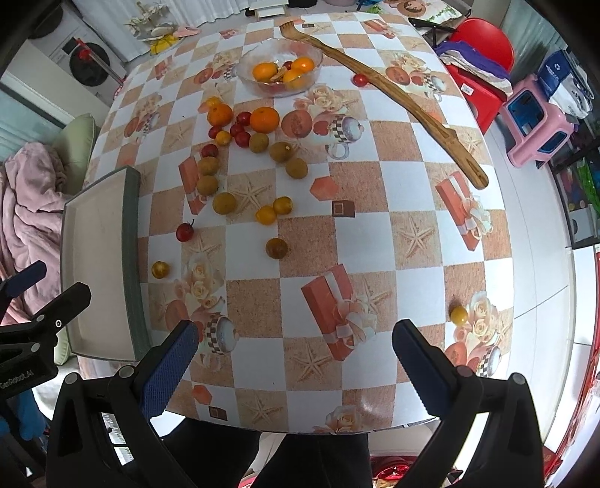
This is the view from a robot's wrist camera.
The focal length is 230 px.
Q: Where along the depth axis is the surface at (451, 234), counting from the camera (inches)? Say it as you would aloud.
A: Nine inches
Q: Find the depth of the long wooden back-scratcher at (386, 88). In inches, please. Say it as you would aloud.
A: Ten inches
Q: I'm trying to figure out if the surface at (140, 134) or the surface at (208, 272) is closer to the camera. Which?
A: The surface at (208, 272)
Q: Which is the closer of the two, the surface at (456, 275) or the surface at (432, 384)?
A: The surface at (432, 384)
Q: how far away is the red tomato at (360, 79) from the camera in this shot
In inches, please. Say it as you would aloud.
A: Ten inches
